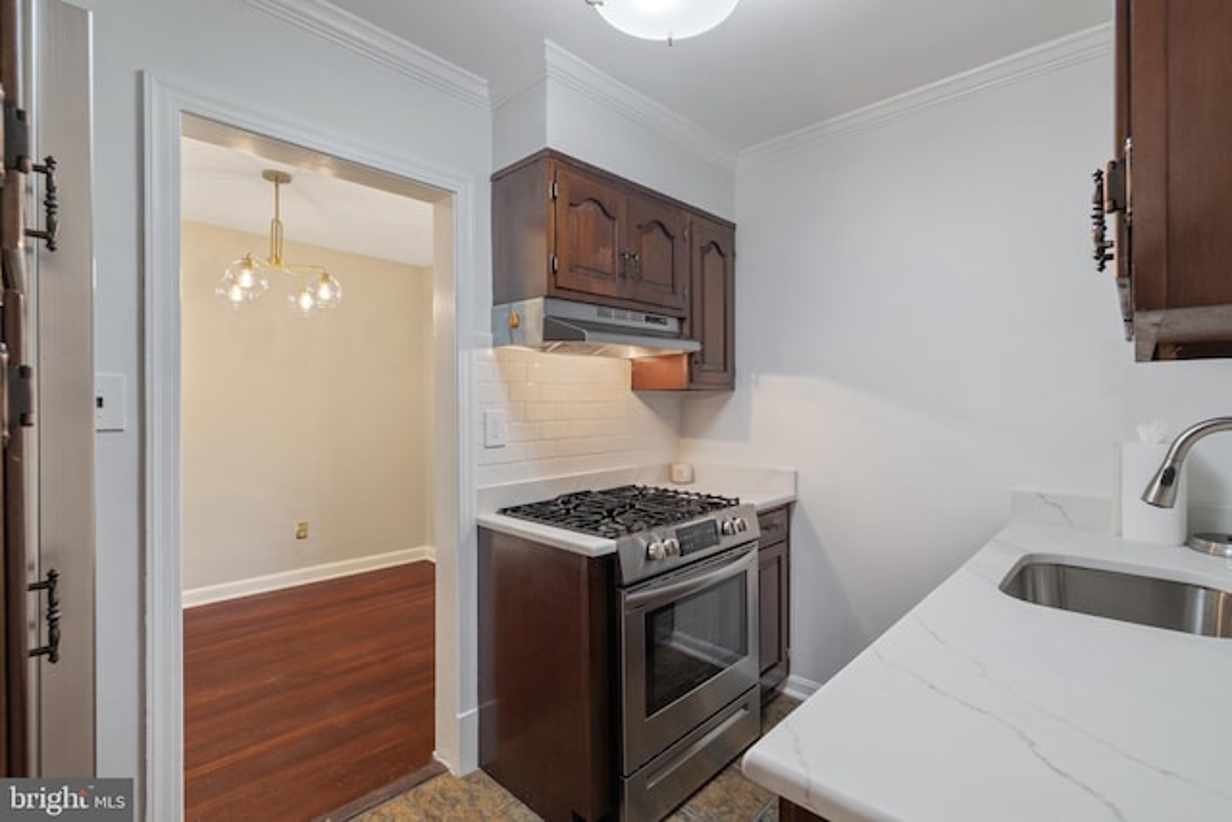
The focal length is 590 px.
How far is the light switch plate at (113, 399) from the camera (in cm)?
143.6
